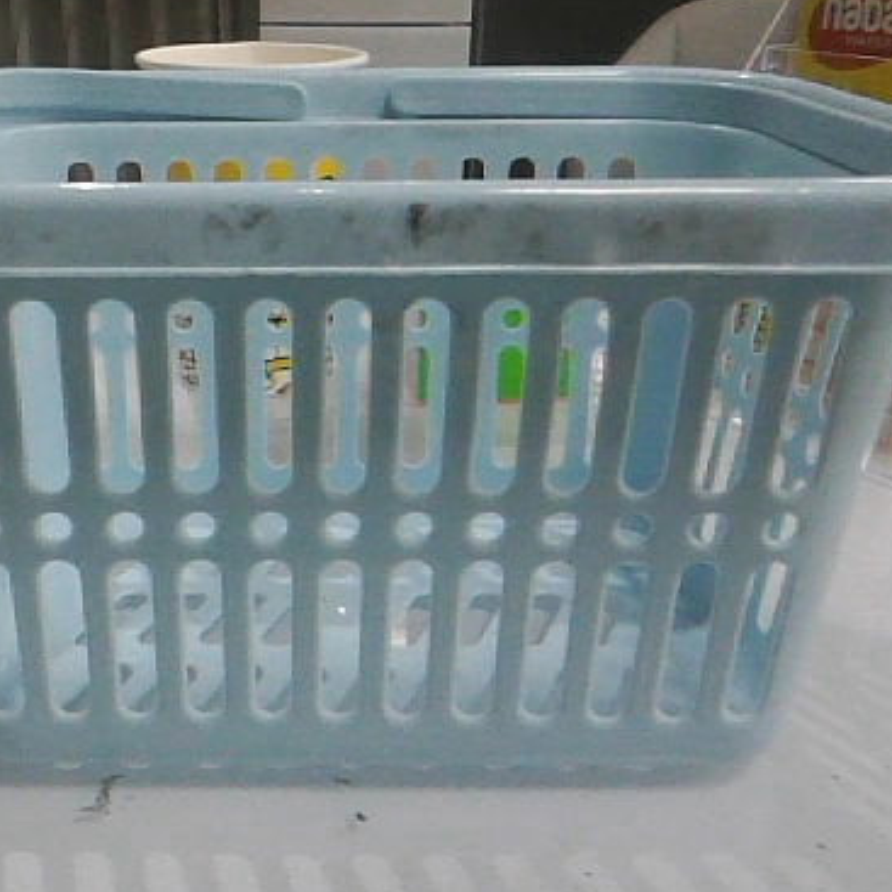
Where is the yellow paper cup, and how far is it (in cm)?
(232, 57), 68.1 cm
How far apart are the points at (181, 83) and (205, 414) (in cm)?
20.9
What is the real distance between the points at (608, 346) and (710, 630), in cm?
9.3
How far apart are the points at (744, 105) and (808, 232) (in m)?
0.196
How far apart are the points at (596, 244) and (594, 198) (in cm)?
1.0
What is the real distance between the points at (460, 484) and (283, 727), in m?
0.092
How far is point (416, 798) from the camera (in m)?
0.355
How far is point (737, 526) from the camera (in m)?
0.314
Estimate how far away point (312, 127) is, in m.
0.463
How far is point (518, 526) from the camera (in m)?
0.312
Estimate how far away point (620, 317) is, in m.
0.285
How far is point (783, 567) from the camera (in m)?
0.323
